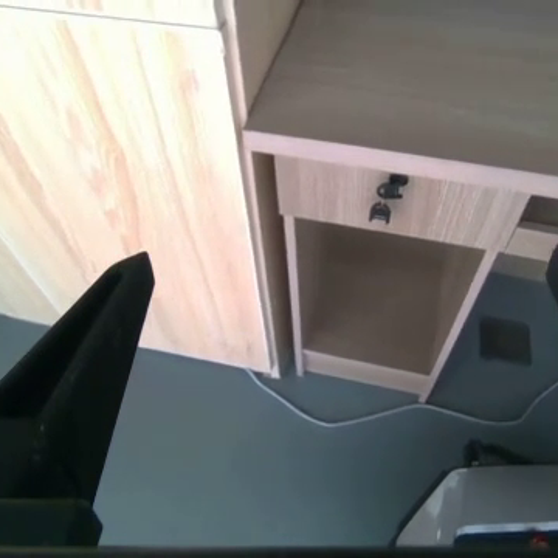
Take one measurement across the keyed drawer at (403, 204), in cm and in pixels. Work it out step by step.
Real span ~ 29.1 cm
Endpoints: (278, 184), (515, 223)
Span in pixels = sqrt((515 - 278)**2 + (223 - 184)**2) = 240 px
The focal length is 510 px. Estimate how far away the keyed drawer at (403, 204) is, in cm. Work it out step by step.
Depth = focal length * real span / span in pixels = 510 * 29.1 / 240 = 61.8 cm
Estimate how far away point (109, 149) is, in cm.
63.7
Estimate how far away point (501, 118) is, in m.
0.573
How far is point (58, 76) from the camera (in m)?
0.561
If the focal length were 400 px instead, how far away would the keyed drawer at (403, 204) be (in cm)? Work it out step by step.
Depth = focal length * real span / span in pixels = 400 * 29.1 / 240 = 48.5 cm
